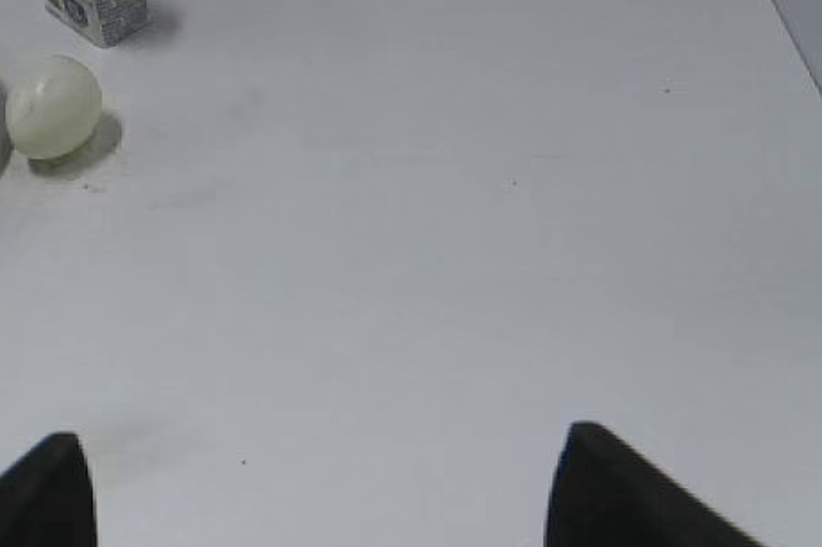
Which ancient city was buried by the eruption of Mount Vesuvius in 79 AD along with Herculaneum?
Pompeii

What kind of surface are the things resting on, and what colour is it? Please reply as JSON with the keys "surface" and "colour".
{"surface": "flat, smooth tabletop-like surface", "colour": "white or pale grey"}

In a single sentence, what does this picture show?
It shows a robot gripper's view of a nearly bare, light-coloured surface with a pale rounded object and part of a small patterned box in the upper left.

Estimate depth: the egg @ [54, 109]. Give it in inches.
17.7 inches

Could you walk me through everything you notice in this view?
A mostly empty, pale surface with a few small dark specks and faint smudges fills the view. Near the upper left there is a smooth, rounded, pale greenish-white object, with part of a patterned box-like item above it and a sliver of something dark at the left edge. Two dark gripper fingers poke in from the bottom.

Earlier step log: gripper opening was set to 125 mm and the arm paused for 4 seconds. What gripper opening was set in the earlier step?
125 mm

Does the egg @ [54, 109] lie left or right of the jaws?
left

